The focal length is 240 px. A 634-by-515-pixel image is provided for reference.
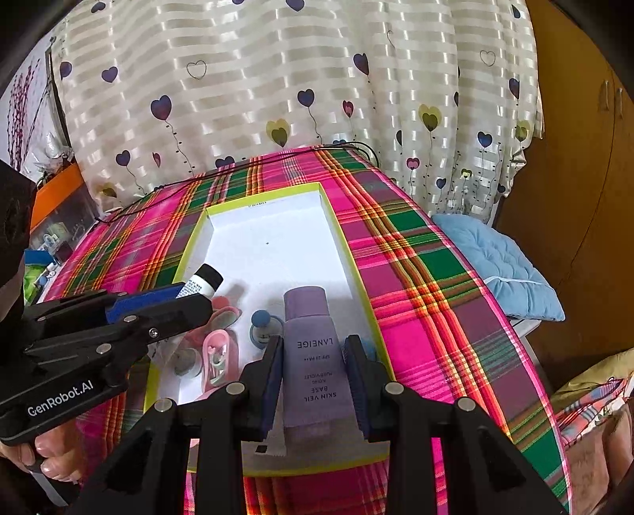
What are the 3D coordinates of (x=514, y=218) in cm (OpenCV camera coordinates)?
(76.9, -23.0, 68.0)

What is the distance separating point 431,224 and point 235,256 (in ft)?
0.727

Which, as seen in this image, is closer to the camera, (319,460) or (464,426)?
(464,426)

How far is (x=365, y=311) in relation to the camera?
15.4 centimetres

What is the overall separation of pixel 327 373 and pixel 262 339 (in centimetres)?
6.6

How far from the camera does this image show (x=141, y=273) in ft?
0.877

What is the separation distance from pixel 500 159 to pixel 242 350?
0.823 meters

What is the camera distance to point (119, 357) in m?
0.069

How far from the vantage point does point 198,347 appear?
166mm

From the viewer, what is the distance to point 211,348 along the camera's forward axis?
0.155 m

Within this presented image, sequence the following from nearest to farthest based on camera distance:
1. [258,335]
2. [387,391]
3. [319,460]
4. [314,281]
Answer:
1. [387,391]
2. [319,460]
3. [258,335]
4. [314,281]

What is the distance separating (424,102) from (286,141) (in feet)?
1.253

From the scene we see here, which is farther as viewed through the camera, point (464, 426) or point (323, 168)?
point (323, 168)

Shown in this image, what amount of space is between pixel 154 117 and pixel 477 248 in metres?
0.919

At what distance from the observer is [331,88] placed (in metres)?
0.455

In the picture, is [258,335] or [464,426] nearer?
[464,426]

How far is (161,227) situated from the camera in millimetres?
349

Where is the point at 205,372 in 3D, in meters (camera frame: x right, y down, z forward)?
(-0.074, 0.063, 0.144)

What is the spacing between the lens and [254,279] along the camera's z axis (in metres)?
0.222

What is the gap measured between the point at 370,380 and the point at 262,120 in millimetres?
589

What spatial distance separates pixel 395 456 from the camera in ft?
0.163

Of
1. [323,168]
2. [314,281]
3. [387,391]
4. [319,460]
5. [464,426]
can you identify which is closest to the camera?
[464,426]

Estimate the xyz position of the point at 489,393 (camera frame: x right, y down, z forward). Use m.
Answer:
(0.118, 0.077, 0.119)
